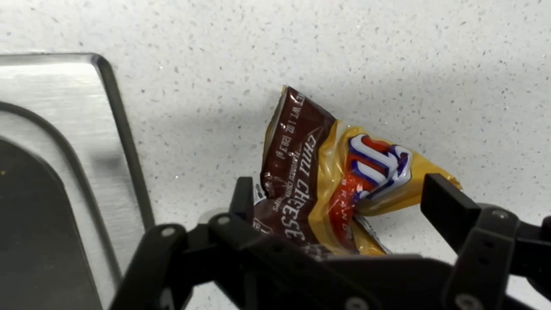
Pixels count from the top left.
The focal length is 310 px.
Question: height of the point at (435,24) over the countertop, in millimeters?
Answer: 0

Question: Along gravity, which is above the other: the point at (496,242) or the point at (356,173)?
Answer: point at (496,242)

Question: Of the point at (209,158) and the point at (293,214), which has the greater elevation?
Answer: point at (293,214)

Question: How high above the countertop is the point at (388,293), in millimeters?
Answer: 148

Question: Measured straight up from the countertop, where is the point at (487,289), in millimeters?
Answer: 158

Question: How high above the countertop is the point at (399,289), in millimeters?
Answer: 147

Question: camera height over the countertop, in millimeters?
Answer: 205

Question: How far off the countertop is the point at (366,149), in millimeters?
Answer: 46

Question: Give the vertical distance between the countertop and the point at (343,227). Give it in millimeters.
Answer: 66

